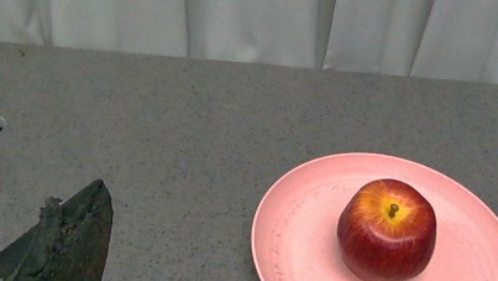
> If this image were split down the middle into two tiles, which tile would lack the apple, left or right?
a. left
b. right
a. left
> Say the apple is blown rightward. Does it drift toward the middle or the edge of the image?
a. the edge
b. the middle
a. the edge
